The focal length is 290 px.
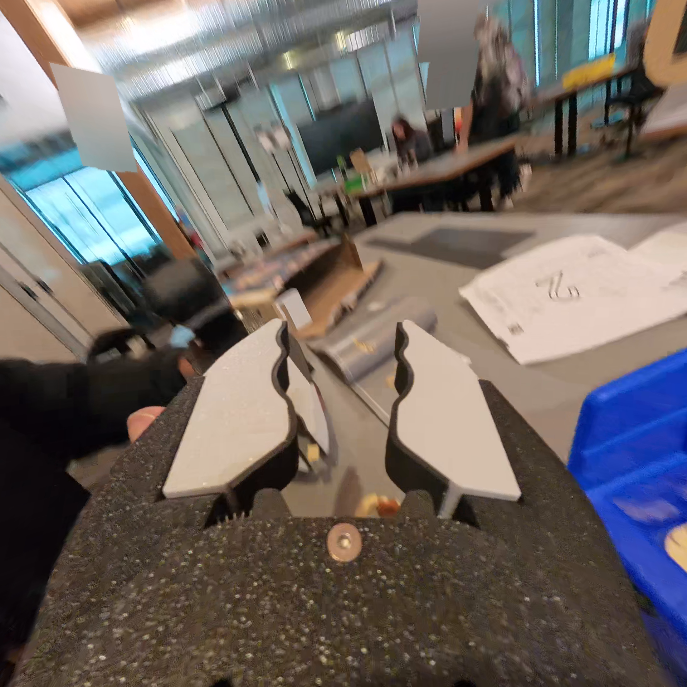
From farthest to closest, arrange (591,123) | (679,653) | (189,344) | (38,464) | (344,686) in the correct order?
(591,123), (38,464), (189,344), (679,653), (344,686)

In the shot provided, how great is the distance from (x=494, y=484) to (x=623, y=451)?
93 mm

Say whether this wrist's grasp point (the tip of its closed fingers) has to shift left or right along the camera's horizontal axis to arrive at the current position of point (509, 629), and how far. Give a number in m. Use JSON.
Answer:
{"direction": "right", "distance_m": 0.024}

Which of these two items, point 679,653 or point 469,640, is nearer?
point 469,640

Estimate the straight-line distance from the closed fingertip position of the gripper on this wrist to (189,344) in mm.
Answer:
173

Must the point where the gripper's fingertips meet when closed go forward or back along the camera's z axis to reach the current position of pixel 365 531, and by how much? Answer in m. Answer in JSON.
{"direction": "back", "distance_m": 0.093}

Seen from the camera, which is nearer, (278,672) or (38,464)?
(278,672)

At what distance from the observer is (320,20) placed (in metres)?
4.153

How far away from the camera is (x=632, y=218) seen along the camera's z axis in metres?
0.388

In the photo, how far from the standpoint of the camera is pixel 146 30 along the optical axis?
3.265 m

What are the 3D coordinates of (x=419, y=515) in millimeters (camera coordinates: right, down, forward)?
(15, 34, 57)

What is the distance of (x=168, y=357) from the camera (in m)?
0.343

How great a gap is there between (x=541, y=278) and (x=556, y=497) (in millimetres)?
328

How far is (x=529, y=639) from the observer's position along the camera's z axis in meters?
0.040

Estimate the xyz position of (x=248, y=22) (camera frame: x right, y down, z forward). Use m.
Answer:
(-1.205, -4.059, 3.643)

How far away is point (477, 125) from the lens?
8.653 ft

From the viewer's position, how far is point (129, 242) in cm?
427.7

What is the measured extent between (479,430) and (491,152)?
8.824 feet

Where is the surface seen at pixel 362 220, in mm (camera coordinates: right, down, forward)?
(331, -2117, 4980)

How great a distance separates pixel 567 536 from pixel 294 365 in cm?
21.0

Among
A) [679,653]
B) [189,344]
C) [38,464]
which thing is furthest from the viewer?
[38,464]

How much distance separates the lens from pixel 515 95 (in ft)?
7.929

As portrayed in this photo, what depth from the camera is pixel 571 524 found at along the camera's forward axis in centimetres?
5.6

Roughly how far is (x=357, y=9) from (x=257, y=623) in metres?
6.536

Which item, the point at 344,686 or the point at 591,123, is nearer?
the point at 344,686

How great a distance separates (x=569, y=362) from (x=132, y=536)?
298 millimetres

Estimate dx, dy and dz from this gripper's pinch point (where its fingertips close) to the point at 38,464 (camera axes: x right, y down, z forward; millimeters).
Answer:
(-305, 131, 145)
